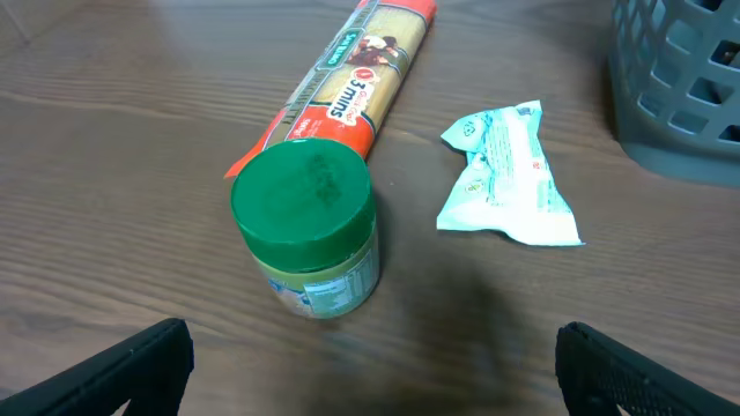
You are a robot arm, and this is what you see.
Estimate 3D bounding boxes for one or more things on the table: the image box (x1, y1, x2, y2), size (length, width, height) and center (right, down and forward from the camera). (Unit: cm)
green lid jar: [231, 139, 379, 318]; [6.3, 6.1, 8.3]; [-2.8, 1.8, 20.3] cm
white plastic packet: [437, 101, 583, 246]; [10.7, 8.1, 4.7]; [8.3, -2.4, 25.1] cm

